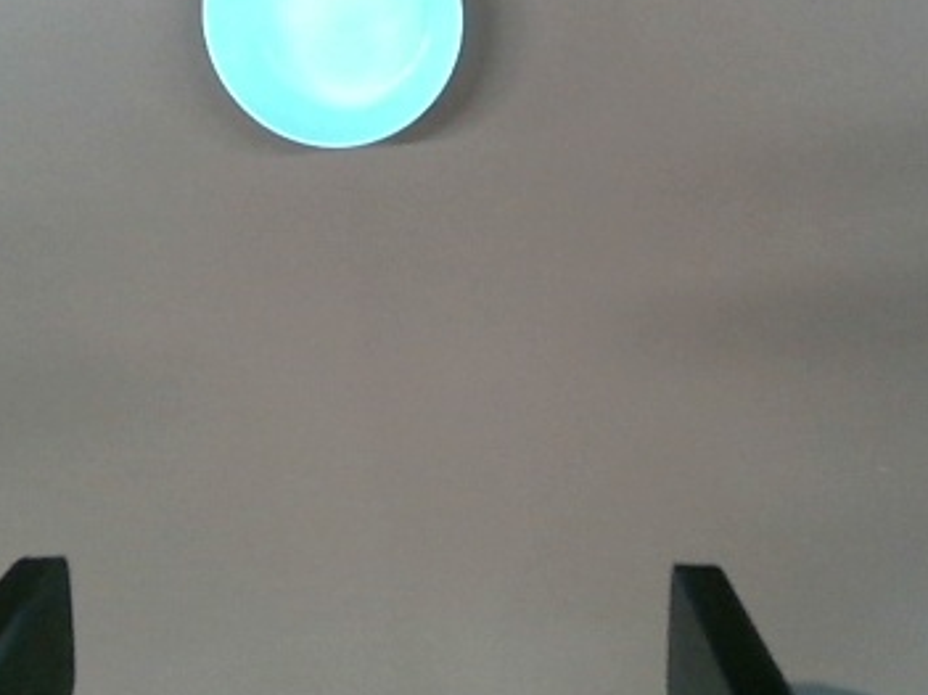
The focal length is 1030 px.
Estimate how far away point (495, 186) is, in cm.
52.5
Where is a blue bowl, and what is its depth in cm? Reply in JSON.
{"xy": [331, 11], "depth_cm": 50.7}
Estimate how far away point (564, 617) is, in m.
0.575
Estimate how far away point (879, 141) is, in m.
0.506
